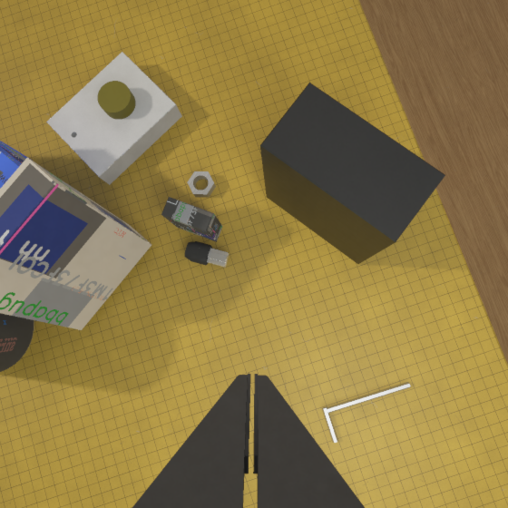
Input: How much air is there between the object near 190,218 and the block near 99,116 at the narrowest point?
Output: roughly 6.2 centimeters
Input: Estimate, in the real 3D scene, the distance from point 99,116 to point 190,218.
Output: roughly 12.6 centimeters
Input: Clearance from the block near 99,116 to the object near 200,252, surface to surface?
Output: roughly 8.6 centimeters
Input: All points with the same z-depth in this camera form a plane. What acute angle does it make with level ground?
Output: roughly 8°
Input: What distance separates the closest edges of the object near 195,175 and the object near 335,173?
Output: roughly 4.3 centimeters
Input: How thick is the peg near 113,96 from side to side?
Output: roughly 2.7 centimeters
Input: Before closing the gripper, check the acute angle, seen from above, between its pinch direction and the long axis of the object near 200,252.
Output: roughly 14°
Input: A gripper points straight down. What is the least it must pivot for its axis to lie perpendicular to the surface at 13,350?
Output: roughly 90°
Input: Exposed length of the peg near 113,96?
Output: roughly 1.3 centimeters
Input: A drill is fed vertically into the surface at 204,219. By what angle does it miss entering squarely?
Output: roughly 1°
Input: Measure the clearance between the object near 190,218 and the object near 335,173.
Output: roughly 4.3 centimeters
